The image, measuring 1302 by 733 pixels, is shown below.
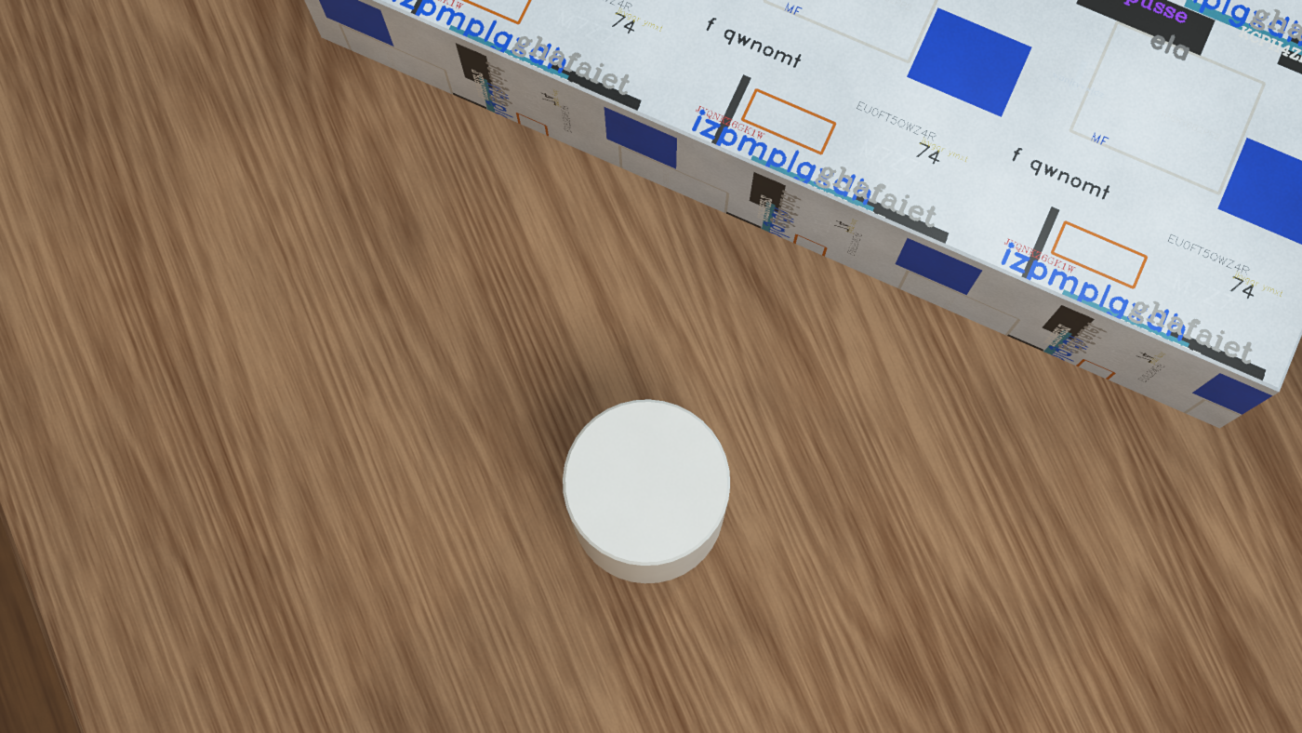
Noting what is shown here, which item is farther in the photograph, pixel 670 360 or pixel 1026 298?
pixel 670 360

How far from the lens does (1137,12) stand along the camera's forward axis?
0.534 m

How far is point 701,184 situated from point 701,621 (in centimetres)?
12.7

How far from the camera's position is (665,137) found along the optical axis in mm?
537

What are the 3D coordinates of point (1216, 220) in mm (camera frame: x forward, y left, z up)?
(522, -153, 39)

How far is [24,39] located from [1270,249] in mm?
374

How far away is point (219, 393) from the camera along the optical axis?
1.874ft

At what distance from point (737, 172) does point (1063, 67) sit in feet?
0.308

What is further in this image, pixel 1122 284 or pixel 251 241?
pixel 251 241

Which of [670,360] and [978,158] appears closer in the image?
[978,158]

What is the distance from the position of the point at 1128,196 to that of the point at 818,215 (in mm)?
85

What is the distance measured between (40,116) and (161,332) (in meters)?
0.079

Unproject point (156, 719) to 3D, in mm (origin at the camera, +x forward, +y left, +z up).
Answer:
(552, 141, -101)

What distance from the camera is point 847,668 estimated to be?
554 millimetres

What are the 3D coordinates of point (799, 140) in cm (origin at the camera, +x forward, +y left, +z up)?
(52.7, -4.0, 6.2)

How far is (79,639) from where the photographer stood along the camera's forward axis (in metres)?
0.557

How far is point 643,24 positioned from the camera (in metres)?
0.534

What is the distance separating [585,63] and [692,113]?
1.29 inches

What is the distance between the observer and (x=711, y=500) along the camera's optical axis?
0.512 m

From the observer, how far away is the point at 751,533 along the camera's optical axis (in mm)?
562

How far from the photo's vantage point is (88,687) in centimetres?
55.4
